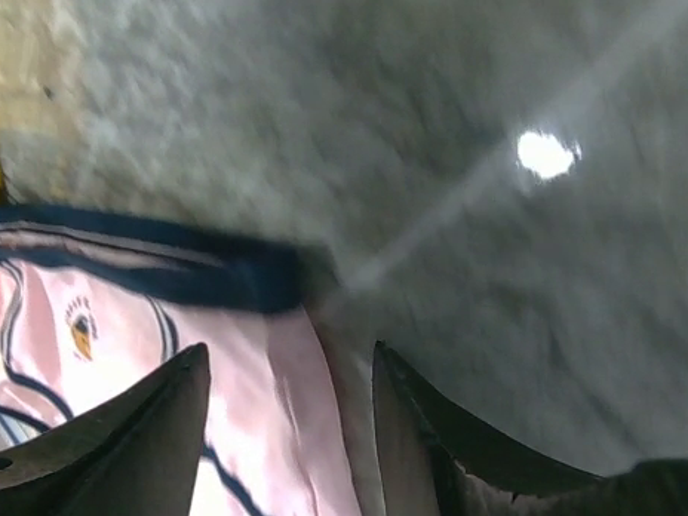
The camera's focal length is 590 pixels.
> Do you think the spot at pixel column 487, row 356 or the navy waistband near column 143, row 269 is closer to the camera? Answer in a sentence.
The spot at pixel column 487, row 356 is nearer the lens.
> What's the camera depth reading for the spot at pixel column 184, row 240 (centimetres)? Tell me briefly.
19.1 centimetres, roughly.
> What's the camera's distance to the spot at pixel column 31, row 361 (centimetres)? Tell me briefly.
About 29.8 centimetres from the camera.
